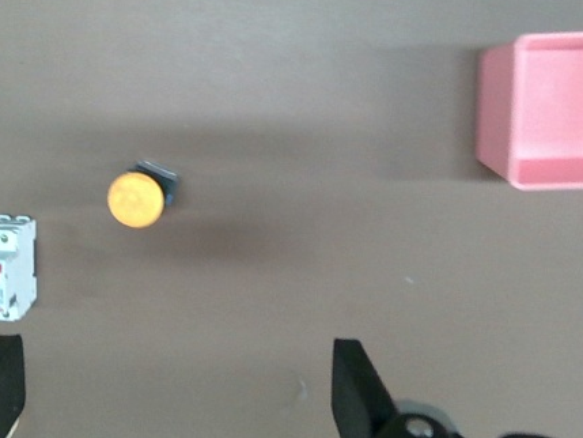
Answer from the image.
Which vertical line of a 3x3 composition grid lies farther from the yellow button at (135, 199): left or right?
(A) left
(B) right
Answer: (B)
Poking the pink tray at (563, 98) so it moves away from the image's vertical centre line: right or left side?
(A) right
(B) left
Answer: (B)
